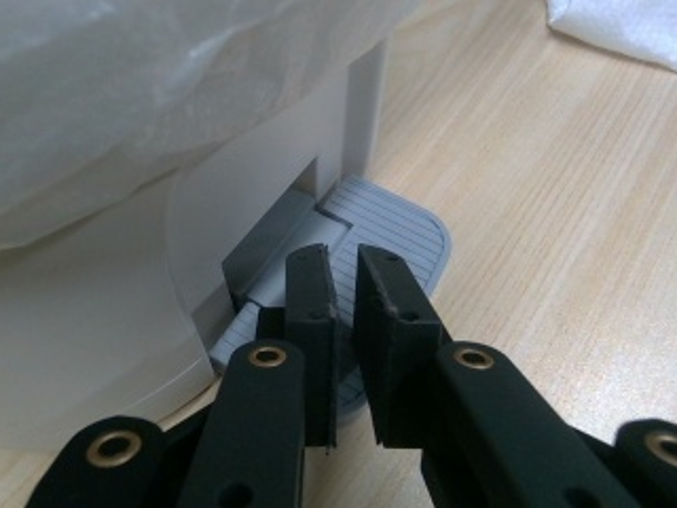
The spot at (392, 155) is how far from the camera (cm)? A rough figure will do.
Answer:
17
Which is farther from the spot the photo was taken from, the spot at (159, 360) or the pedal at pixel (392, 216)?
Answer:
pedal at pixel (392, 216)
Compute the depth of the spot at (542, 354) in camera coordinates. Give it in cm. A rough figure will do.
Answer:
12
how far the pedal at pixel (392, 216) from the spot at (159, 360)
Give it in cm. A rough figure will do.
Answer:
7
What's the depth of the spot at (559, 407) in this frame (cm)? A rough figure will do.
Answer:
11
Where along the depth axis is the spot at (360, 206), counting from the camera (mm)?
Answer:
123
